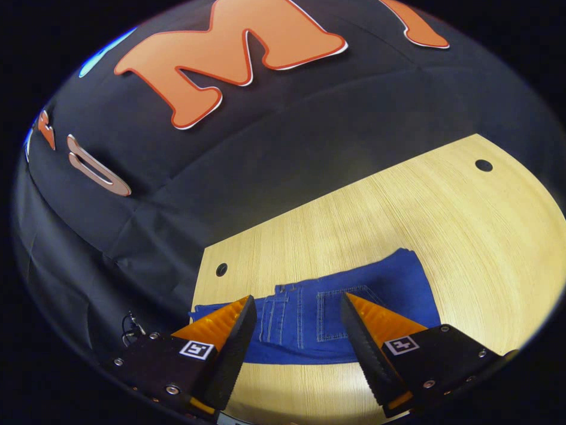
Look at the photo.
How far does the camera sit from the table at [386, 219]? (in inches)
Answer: 16.4
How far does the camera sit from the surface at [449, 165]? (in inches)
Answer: 15.5
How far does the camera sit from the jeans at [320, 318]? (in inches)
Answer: 12.6
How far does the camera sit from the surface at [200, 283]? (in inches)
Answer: 25.4
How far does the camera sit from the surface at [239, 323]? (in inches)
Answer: 3.9
